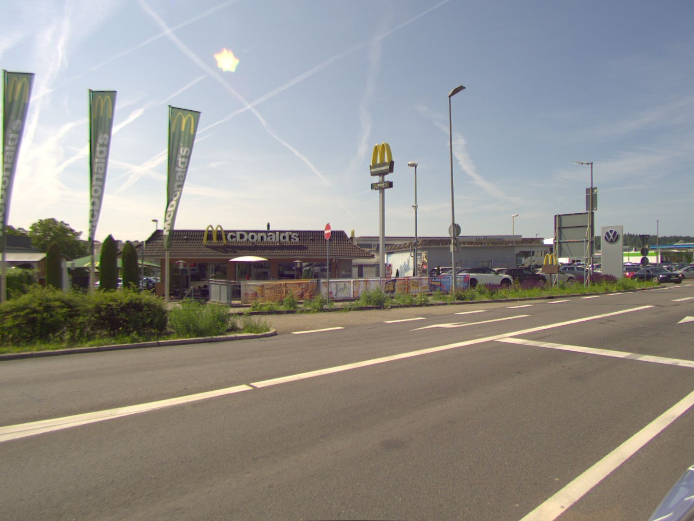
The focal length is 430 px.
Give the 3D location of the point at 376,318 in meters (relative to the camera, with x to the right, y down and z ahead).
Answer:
(0.87, 1.62, 12.61)

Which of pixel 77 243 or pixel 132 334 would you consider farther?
pixel 77 243

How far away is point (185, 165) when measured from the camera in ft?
67.7

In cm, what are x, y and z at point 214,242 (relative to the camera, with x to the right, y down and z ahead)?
(-864, -116, 2836)

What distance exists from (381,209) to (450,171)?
25.9 meters

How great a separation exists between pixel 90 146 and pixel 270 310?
11.3 meters

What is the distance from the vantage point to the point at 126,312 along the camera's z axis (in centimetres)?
887

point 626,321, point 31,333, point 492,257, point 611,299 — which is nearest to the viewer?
point 31,333

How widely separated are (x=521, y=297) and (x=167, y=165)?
17.2 metres

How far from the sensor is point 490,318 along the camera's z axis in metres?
11.9

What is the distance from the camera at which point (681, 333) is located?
8.80m

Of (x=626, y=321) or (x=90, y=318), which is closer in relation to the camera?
(x=90, y=318)

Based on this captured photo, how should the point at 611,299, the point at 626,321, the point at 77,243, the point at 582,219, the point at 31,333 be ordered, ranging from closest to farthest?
1. the point at 31,333
2. the point at 626,321
3. the point at 611,299
4. the point at 582,219
5. the point at 77,243

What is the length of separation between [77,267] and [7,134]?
15.1m

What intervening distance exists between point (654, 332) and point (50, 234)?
93995 millimetres

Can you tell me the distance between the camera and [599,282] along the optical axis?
2432 centimetres

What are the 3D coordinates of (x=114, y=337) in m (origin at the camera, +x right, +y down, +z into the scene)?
(-4.53, 1.45, 8.55)

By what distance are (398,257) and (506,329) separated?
4223 centimetres

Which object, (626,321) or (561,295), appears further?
(561,295)

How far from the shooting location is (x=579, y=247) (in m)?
24.2

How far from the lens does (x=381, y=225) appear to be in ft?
145

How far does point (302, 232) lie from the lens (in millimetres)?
29642

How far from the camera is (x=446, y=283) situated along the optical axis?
88.9 feet
